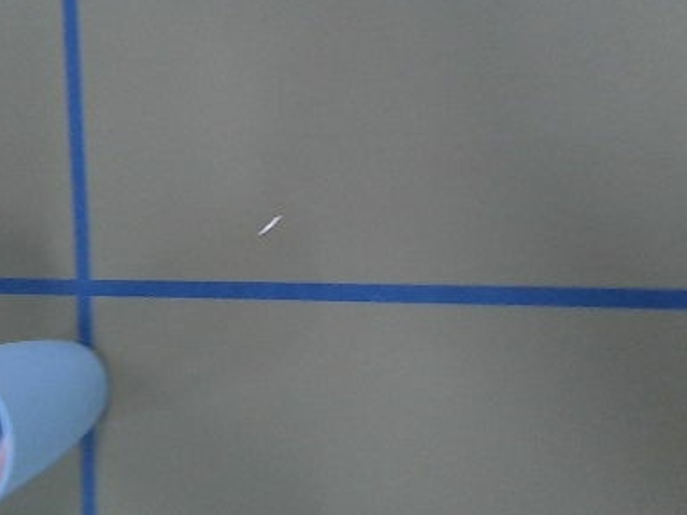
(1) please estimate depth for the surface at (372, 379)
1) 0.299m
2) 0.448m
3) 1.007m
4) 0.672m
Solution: 2)
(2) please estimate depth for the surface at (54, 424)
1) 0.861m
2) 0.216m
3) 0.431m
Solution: 3)
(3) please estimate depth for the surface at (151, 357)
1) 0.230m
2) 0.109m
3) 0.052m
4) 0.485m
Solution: 4)
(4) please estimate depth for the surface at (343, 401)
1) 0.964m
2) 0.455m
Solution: 2)
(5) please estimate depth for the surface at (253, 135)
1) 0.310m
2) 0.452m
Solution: 2)
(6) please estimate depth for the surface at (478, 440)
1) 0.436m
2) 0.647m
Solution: 1)
